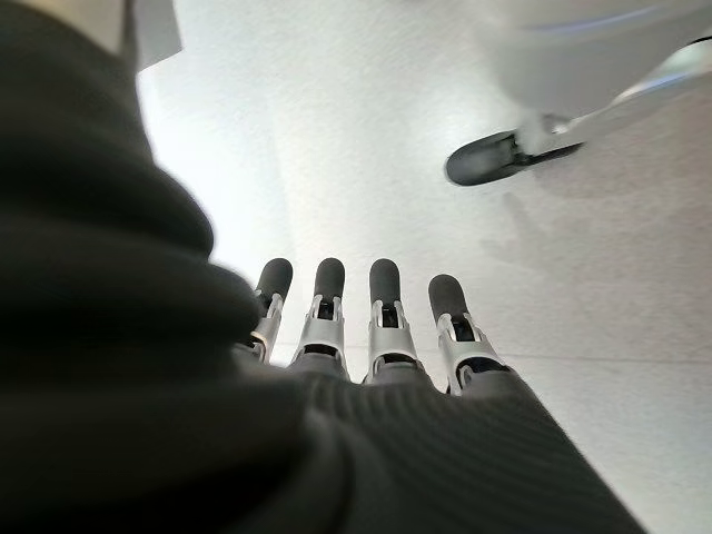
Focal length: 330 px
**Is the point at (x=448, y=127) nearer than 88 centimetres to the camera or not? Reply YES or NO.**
YES

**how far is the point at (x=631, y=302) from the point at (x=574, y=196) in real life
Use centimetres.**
About 16.8 centimetres

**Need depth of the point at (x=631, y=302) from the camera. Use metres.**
About 0.464 metres

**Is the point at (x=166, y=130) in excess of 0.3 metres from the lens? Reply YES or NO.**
YES

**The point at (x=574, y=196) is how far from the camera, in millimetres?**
About 470 millimetres

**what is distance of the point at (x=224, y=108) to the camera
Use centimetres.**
About 67.8 centimetres

